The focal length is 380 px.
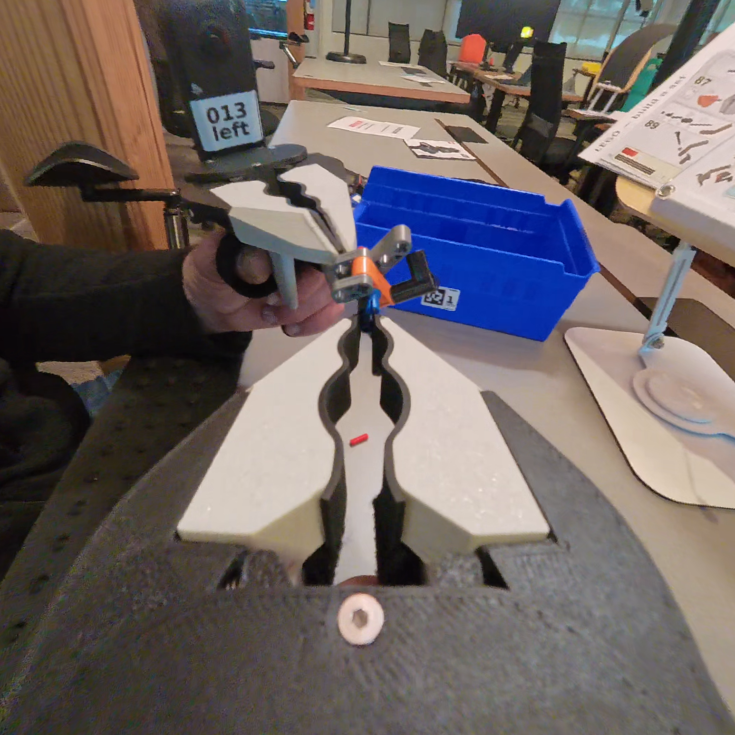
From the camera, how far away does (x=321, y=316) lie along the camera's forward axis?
260 mm

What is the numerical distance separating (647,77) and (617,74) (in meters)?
0.186

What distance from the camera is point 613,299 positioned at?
53.5 cm

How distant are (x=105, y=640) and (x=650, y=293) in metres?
0.688

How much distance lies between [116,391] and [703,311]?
0.710 m

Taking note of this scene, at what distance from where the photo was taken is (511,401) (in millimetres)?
372

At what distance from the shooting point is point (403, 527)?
0.075m

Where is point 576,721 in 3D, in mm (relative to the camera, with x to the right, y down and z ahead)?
(23, 38, 43)

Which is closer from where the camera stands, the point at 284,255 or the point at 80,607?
the point at 80,607

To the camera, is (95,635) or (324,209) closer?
(95,635)

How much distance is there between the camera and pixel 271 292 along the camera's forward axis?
0.736ft

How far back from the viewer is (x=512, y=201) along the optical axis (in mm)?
531

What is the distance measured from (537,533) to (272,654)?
1.74 inches

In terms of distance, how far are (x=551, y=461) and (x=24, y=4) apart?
69.1 centimetres

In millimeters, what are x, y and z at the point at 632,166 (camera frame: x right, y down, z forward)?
(255, -195, 362)

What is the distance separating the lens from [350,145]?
3.535 ft

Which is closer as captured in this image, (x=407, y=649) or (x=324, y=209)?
(x=407, y=649)

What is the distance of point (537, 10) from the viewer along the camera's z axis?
4.574 meters

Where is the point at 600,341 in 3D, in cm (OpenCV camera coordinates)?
(27.4, -3.3, 45.2)

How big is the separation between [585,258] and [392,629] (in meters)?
0.440

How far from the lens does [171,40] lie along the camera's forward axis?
0.187m
